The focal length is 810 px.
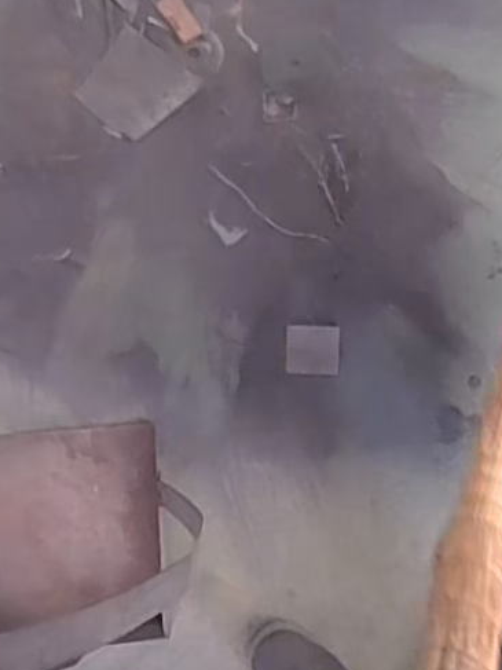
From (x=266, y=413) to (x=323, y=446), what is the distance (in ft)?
0.273

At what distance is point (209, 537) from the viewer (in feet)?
3.303

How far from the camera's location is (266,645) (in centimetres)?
96.2

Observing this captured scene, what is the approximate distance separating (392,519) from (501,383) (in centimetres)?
44.6

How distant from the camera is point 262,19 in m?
0.998

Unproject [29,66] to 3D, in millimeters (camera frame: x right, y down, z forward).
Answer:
(-272, -328, 987)

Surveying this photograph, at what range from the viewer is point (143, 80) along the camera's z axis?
3.259 ft

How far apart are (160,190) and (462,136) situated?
0.378 meters

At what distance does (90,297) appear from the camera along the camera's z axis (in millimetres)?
1002

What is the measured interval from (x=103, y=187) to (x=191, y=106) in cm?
14.8

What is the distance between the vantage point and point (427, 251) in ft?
3.301

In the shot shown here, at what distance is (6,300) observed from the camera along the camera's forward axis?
3.274 ft

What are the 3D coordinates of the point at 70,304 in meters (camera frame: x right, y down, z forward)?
(-0.225, -0.037, 1.003)

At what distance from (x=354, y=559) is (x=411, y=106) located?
22.17 inches

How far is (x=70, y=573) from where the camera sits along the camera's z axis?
3.299ft

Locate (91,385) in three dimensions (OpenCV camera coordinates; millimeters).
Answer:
(-200, 64, 1002)

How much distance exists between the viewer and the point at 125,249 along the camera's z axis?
39.54 inches

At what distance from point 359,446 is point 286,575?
186 mm
